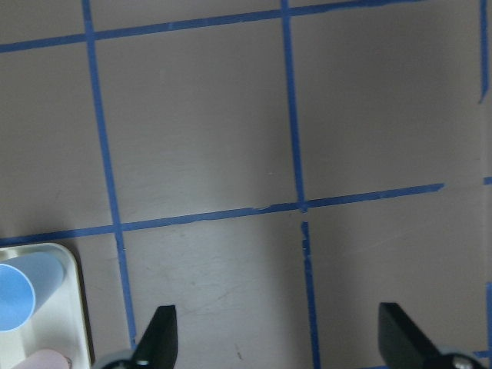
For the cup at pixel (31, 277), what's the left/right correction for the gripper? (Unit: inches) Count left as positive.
9.8
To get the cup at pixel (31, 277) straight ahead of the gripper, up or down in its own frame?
down
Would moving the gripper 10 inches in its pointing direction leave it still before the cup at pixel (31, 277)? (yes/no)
No.
